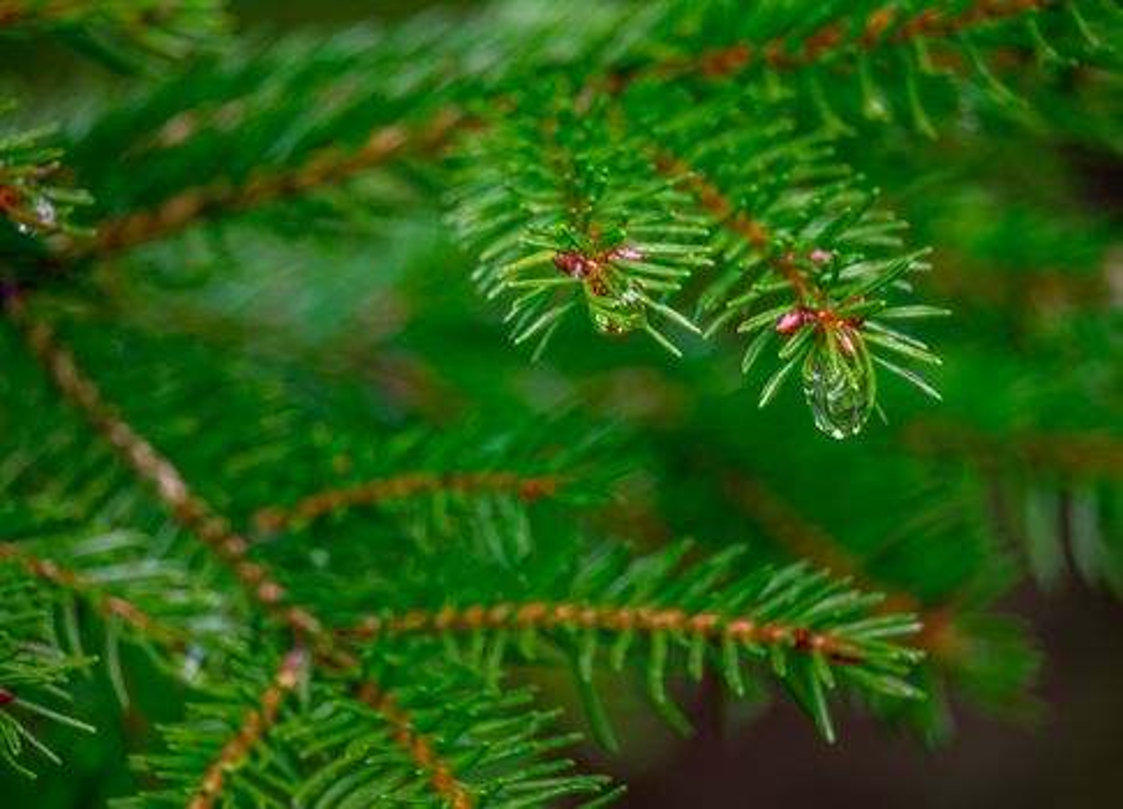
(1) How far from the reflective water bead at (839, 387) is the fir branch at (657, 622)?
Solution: 39 millimetres
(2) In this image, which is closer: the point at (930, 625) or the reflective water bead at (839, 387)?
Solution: the reflective water bead at (839, 387)
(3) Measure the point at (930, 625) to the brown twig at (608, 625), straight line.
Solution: 70 millimetres
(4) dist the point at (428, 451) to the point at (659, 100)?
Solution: 49 millimetres
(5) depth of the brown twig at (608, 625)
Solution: 212 millimetres
